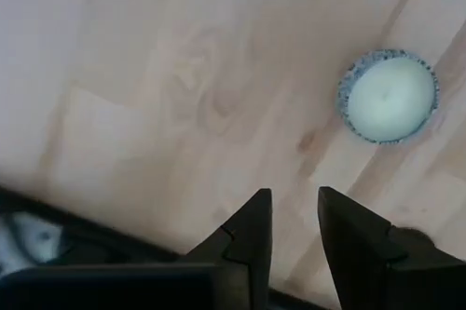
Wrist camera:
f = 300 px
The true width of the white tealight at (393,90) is 5.9 centimetres.
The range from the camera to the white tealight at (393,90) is 18.4 centimetres.
